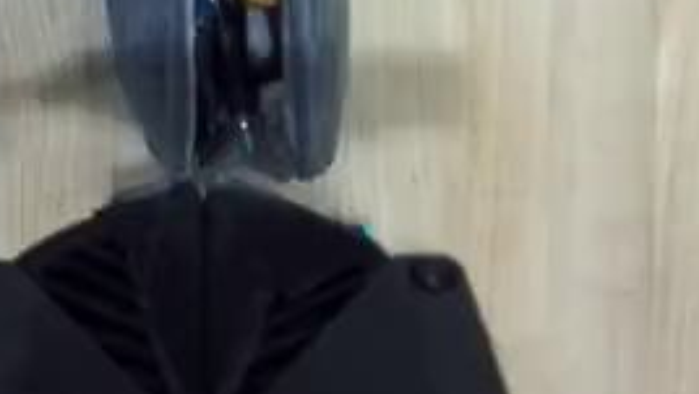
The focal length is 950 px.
Between pixel x=288, y=9 and pixel x=32, y=147, which is nearer the lens?

pixel x=288, y=9

Let me check the distance from pixel x=309, y=152 to pixel x=32, y=142. Roughly is fine.

approx. 119 millimeters

I'd like the distance from the camera to pixel x=225, y=53. Roughly is fine.

approx. 355 millimeters

Length of the straight line joining pixel x=288, y=9 and pixel x=225, y=53? Roughly is fine.

approx. 47 millimeters

What depth does the camera see pixel x=309, y=152 at? Roughly is fine.

approx. 340 millimeters

